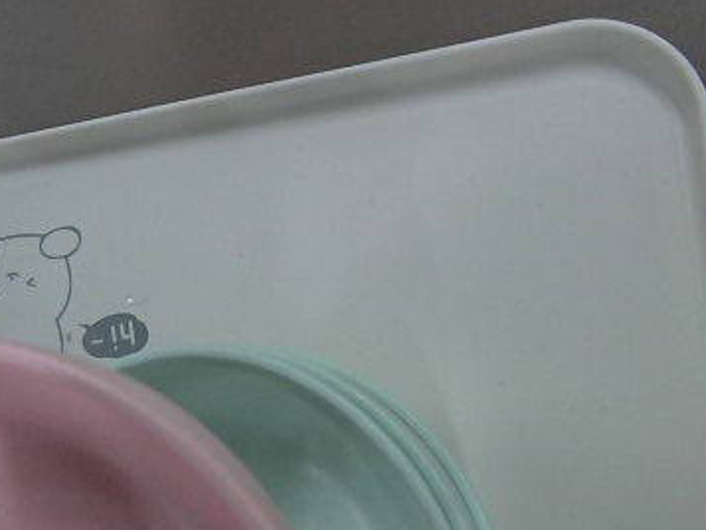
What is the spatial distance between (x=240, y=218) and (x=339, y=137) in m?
0.045

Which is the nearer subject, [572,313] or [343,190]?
[572,313]

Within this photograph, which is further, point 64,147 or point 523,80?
point 64,147

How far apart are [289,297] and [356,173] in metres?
0.048

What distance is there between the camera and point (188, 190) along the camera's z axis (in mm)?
327

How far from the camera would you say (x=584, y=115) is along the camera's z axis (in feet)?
0.934

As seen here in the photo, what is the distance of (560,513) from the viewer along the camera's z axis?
0.896ft

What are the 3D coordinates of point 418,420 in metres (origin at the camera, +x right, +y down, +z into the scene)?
(0.020, 0.048, 0.289)

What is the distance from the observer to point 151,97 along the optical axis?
340mm

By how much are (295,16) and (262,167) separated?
0.056m

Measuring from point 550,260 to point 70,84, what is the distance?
0.651ft

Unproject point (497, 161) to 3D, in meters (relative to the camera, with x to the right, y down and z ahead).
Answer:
(0.045, -0.033, 0.292)

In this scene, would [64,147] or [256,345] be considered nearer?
[256,345]

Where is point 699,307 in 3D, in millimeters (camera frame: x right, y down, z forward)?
(96, 12, 268)

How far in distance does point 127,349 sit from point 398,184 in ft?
0.378

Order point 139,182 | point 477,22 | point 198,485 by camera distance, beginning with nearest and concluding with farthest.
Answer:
1. point 198,485
2. point 477,22
3. point 139,182

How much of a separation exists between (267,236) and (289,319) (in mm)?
30

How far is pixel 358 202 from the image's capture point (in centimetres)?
30.5

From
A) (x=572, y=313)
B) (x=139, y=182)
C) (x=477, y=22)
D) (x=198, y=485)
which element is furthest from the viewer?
(x=139, y=182)

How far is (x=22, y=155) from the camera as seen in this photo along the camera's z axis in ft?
1.152

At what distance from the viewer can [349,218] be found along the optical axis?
1.003 feet

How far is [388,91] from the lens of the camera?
0.999 feet

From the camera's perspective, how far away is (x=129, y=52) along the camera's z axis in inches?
13.59
